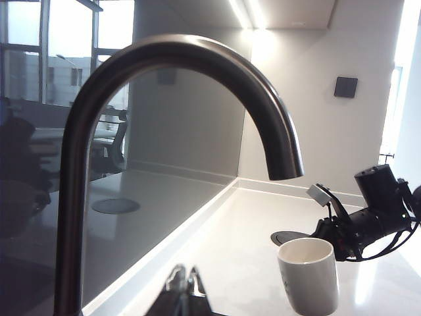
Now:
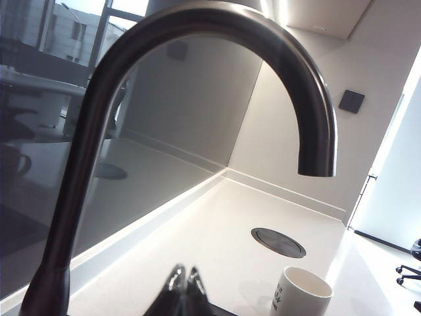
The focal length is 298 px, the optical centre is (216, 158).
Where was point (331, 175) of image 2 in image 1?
[300, 175]
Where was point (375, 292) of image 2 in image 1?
[408, 274]
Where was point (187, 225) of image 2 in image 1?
[205, 243]
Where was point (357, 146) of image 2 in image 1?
[362, 130]
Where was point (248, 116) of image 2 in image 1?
[248, 123]
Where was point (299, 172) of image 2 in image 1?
[271, 179]
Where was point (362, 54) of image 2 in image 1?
[345, 39]
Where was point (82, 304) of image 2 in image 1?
out of view
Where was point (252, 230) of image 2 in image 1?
[271, 236]
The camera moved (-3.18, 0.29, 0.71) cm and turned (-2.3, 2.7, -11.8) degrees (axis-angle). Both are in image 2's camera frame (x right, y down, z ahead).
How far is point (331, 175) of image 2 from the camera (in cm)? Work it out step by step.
Match in image 1: (300, 175)
Lens distortion: small
With the camera's turn undone = (300, 175) rotated by (2.3, -2.7, 11.8) degrees = (281, 178)
Disparity in x = 281 - 331 = -50 px
Pixels from centre = 281 - 216 = 65 px
Depth = (focal length × move right - pixels from centre × move ahead) / disparity = (298 × (-3.18) - 65 × 0.71) / (-50) = (-947.64 - 46.15) / (-50) = -993.79 / (-50) = 19.9 cm
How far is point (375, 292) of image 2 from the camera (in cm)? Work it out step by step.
Match in image 1: (408, 274)
Lens distortion: small
With the camera's turn undone = (408, 274) rotated by (2.3, -2.7, 11.8) degrees = (361, 291)
Disparity in x = 361 - 375 = -14 px
Pixels from centre = 361 - 216 = 145 px
Depth = (focal length × move right - pixels from centre × move ahead) / disparity = (298 × (-3.18) - 145 × 0.71) / (-14) = (-947.64 - 102.95) / (-14) = -1050.59 / (-14) = 75.0 cm
